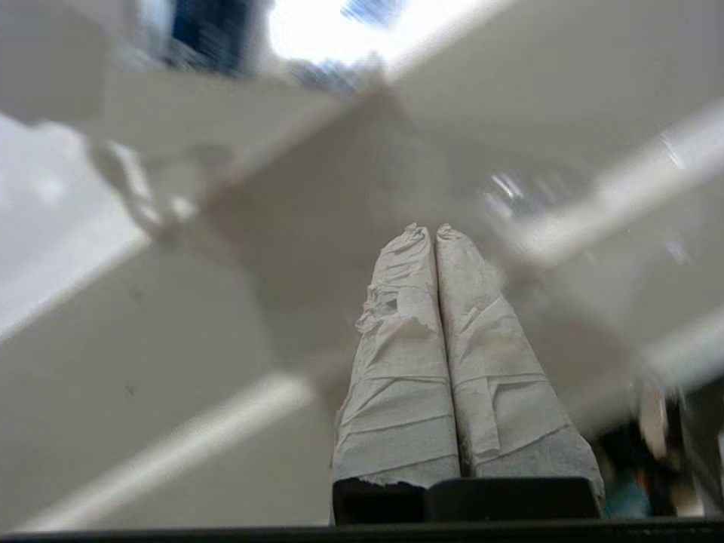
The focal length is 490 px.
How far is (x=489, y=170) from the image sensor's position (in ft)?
0.781

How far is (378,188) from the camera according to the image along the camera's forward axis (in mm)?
239

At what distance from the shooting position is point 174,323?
11.02 inches

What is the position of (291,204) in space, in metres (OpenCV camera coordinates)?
(-0.036, -0.034, 0.255)

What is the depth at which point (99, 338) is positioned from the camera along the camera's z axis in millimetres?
279

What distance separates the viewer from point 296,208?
254 mm

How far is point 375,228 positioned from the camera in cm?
24.0

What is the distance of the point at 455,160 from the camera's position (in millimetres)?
235

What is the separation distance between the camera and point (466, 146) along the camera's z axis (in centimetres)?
23.4

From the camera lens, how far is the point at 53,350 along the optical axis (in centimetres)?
29.1
